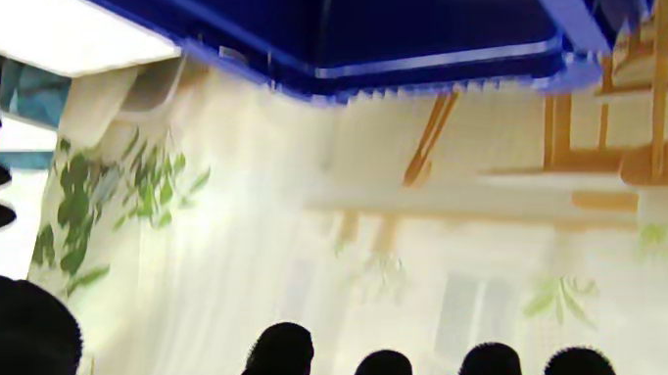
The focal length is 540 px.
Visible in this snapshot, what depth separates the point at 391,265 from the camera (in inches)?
25.66

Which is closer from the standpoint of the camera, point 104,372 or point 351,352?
point 351,352

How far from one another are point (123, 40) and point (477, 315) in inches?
23.13

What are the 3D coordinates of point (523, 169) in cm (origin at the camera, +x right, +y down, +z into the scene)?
(21.8, -1.8, 63.1)

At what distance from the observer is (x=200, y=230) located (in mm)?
787

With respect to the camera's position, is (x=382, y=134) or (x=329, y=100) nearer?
(x=329, y=100)

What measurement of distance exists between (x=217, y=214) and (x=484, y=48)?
56.5 cm

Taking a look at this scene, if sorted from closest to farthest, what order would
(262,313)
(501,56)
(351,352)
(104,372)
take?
(501,56) < (351,352) < (262,313) < (104,372)

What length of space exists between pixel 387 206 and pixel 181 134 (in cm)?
33.5

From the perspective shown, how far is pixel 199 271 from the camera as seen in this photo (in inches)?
30.28

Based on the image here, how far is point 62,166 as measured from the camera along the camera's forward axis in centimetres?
97.4

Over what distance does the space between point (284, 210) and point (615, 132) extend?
0.419 metres

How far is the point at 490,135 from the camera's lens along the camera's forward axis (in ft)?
2.209

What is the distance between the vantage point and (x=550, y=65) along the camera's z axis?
27.2cm

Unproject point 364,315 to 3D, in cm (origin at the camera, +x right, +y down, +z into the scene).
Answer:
(3.8, 15.7, 64.0)

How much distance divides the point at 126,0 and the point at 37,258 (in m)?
0.802

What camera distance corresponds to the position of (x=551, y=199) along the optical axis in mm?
600

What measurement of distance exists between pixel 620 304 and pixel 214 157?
0.560 meters

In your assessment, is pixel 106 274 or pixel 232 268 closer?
pixel 232 268

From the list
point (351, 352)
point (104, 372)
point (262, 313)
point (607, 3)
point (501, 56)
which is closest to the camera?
point (607, 3)

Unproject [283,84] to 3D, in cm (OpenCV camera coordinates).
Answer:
(-3.3, -6.5, 35.9)

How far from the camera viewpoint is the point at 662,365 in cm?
48.3

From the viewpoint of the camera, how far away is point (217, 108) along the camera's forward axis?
0.805m
